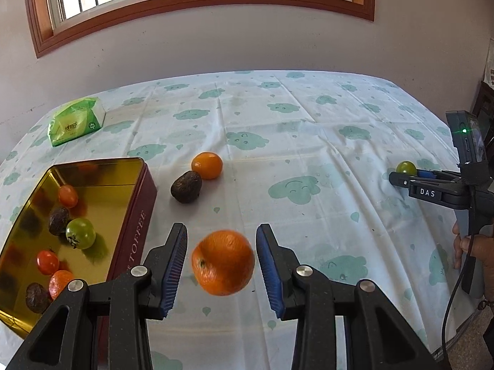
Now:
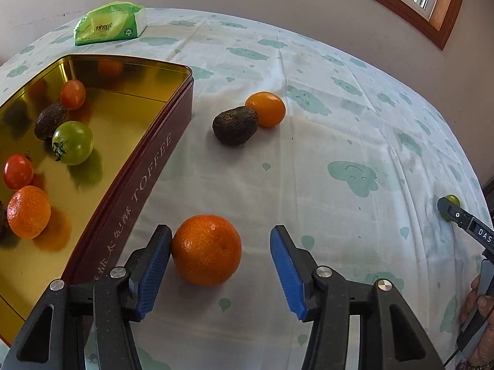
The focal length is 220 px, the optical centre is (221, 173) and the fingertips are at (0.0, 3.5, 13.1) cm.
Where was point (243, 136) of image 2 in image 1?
[192, 195]
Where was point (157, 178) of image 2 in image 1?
[144, 242]
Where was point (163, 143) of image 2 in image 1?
[139, 218]
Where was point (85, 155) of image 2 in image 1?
[92, 239]
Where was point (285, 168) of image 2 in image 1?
[231, 206]
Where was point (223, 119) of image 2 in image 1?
[175, 186]
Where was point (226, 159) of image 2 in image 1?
[187, 213]
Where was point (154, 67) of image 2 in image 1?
[119, 163]
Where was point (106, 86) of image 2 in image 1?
[89, 182]
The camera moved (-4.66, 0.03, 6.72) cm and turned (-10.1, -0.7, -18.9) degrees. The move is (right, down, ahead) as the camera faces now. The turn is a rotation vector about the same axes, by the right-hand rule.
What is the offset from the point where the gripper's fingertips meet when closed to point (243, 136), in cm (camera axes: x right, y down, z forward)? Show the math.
In image 1: (192, 195)
Lens distortion: small
Corrected for the turn = (192, 195) rotated by (10.1, 0.7, 18.9) degrees = (195, 147)
Shift in x = 195 - 243 = -48 px
Pixels from centre = 195 - 221 = -26 px
Depth = (focal length · move right - pixels from centre · move ahead) / shift = (220 · (-4.66) - (-26) · 6.72) / (-48) = (-1025.2 - (-174.72)) / (-48) = -850.48 / (-48) = 17.7 cm
Right of the camera = (x - centre x) · depth / focal length = (243 - 221) · 17.7 / 220 = 1.8 cm
Down from the camera = (y - centre y) · depth / focal length = (136 - 173) · 17.7 / 220 = -3.0 cm
Offset = (right, down, depth) - fingertips = (1.8, -3.0, 17.7) - (0.0, 3.5, 13.1) = (1.8, -6.5, 4.6) cm
Is that point where the fingertips would close? no
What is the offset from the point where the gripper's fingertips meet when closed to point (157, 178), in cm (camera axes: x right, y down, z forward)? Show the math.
In image 1: (144, 242)
Lens distortion: too large to triangulate
Depth ≈ 16.0 cm
Right of the camera ≈ -4.9 cm
Down from the camera ≈ 0.4 cm
Offset = (right, down, depth) - fingertips = (-4.9, 0.4, 16.0) - (0.0, 3.5, 13.1) = (-4.9, -3.1, 2.9) cm
Is that point where the fingertips would close? no
